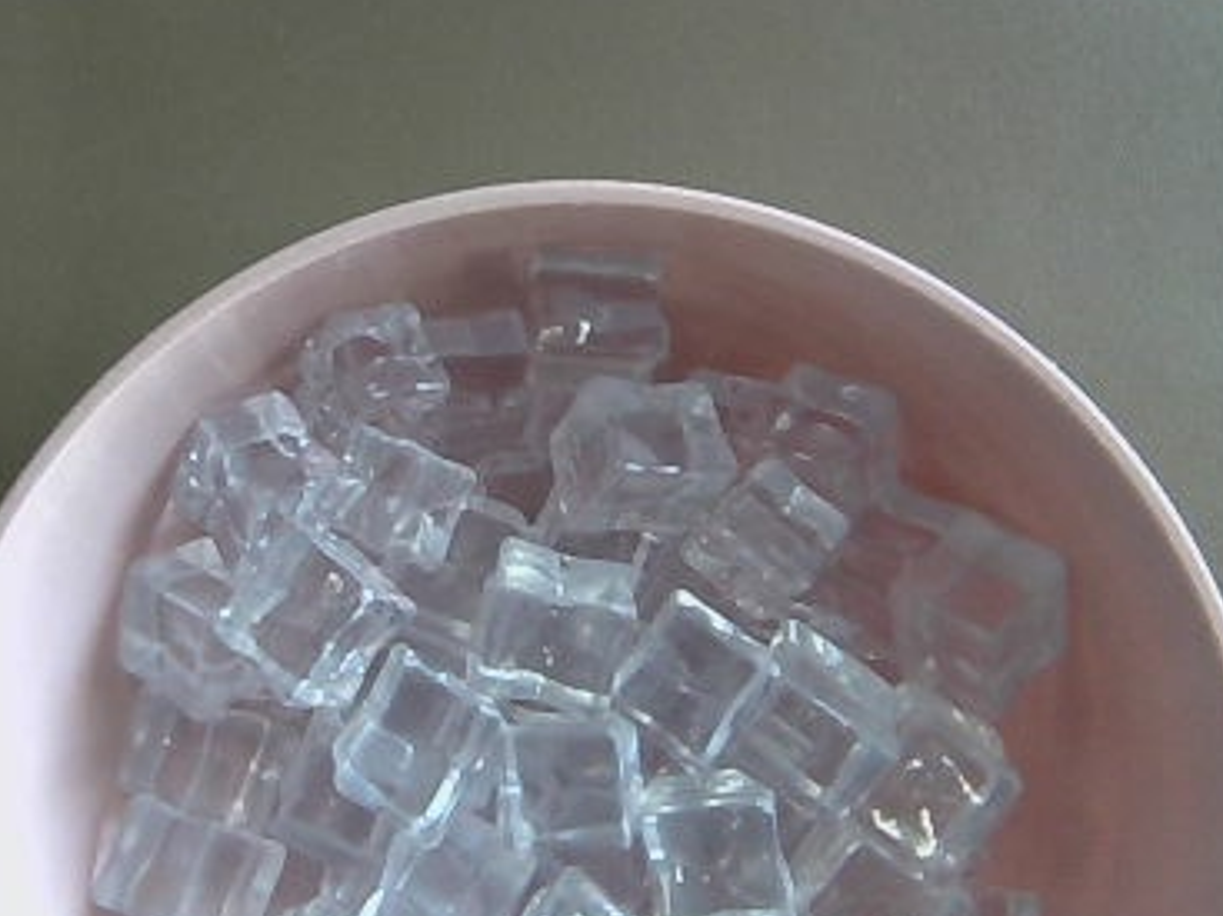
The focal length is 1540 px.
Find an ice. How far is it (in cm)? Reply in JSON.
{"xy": [174, 874], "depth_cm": 27.8}
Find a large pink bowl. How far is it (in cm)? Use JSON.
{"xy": [1144, 817], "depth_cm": 24.8}
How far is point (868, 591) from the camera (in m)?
0.269
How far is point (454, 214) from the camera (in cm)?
22.7
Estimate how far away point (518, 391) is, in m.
0.275
